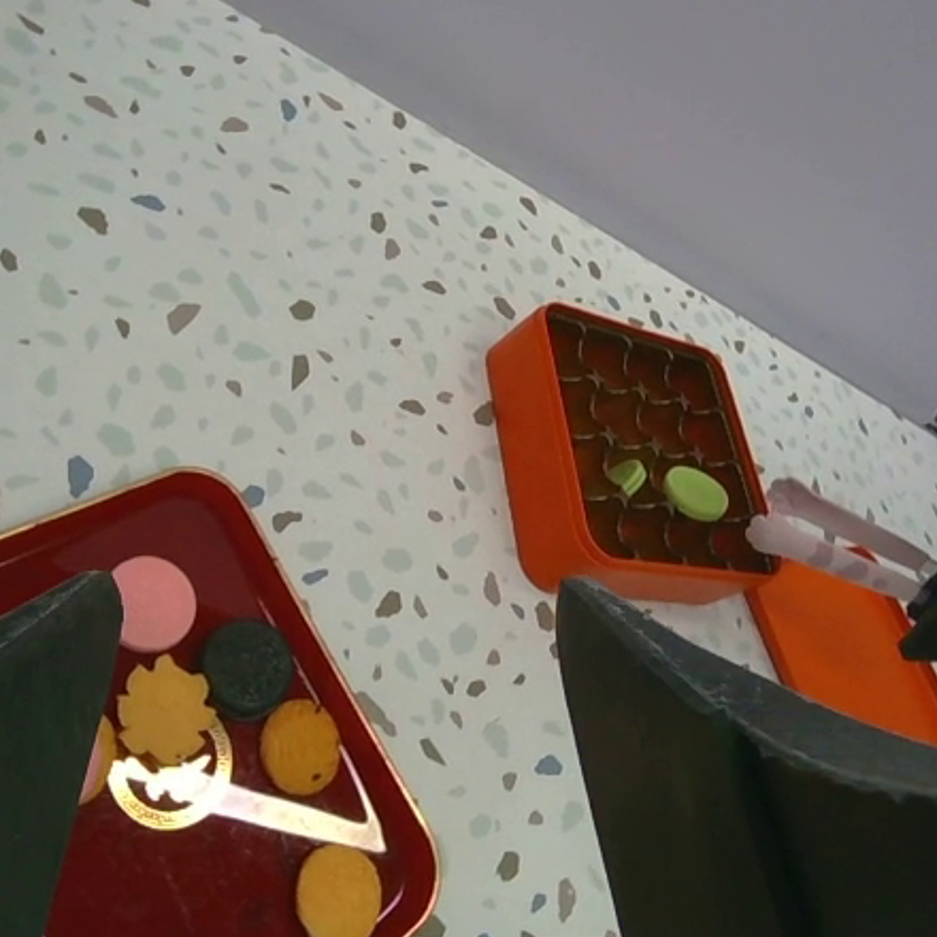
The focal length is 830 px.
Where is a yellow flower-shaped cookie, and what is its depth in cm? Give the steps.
Pixel: (162, 708)
Opposite edges: (143, 755), (185, 671)
Apparent size = √((185 - 143)² + (755 - 671)²) = 94 px
Actual size ≈ 3.8 cm
Distance = focal length · actual size / apparent size = 830 · 3.8 / 94 = 33.6 cm
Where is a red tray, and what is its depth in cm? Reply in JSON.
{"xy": [190, 886], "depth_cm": 34.4}
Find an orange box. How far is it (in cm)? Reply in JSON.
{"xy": [593, 392], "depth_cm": 55.6}
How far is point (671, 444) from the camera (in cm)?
57.8
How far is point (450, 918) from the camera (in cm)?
39.8
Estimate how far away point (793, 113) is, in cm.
64.3
